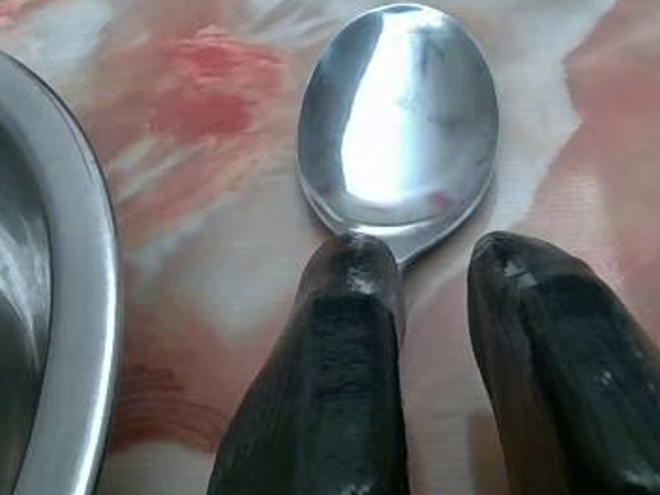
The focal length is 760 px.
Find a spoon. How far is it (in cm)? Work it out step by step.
Position in the image: (398, 124)
Endpoints: (308, 82), (494, 175)
Span in pixels = √((494 - 308)² + (175 - 82)²) = 208 px
True span ≈ 4.4 cm
Depth = focal length · true span / span in pixels = 760 · 4.4 / 208 = 16.1 cm
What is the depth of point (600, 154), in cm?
15.1
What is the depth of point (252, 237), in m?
0.15
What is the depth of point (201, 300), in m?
0.14
